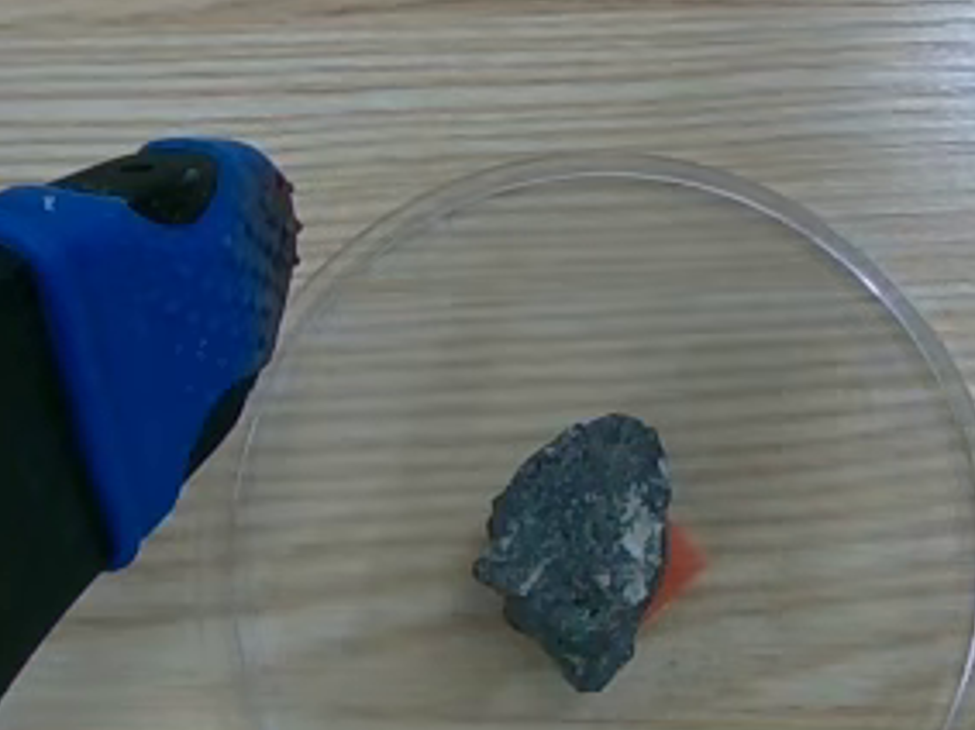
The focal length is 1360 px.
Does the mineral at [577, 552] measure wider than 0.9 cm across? yes
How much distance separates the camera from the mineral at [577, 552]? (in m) 0.150
